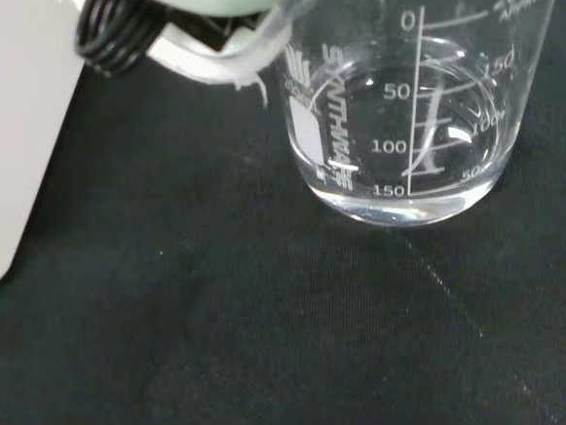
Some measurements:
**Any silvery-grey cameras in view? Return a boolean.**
false

**Point to the cloth, then give the depth in centimetres. (Use "null" if it's out of view.)**
x=252, y=344, 15.0 centimeters

**What's the straight distance from point x=169, y=289 over to point x=528, y=109?**
approx 11.8 centimeters

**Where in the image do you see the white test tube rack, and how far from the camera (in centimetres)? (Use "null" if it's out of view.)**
null

